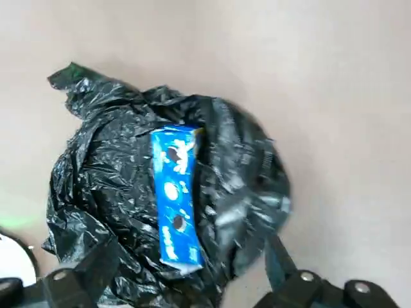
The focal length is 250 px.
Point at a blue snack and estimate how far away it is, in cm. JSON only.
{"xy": [177, 205], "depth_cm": 30.4}
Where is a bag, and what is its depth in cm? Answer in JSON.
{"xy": [115, 192], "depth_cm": 39.6}
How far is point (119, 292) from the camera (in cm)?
37.1
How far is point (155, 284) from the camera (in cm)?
37.8
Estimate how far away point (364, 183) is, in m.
0.30
